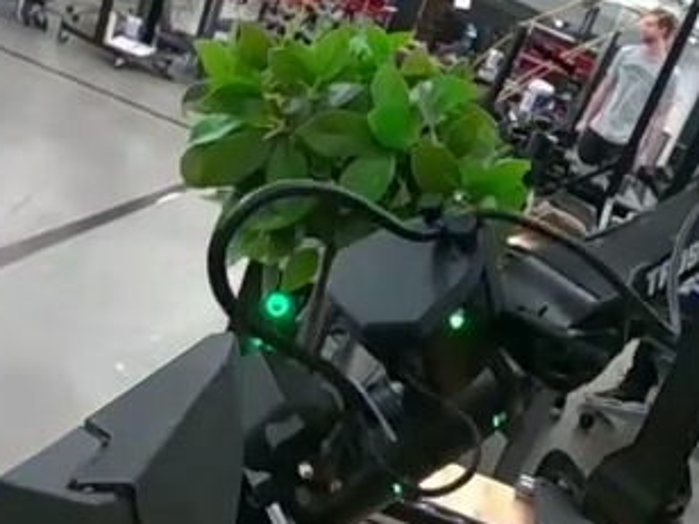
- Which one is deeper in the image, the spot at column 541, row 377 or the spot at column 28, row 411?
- The spot at column 28, row 411
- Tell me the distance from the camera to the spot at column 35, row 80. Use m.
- ~5.04 meters
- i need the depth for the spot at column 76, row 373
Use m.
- ~2.28 meters
